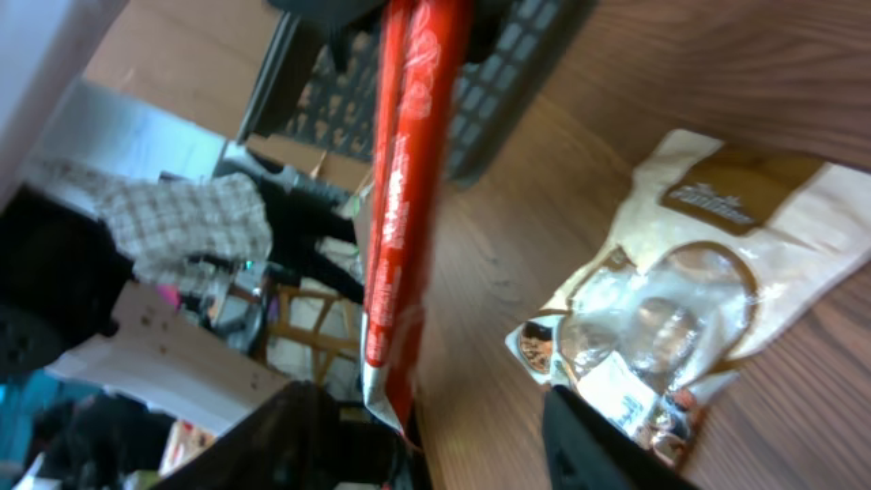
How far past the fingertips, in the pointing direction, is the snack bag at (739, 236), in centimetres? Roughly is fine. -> 16
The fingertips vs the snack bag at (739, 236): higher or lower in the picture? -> lower
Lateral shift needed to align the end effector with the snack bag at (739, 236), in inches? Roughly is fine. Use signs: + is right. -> +7
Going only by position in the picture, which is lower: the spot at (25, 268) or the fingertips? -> the fingertips
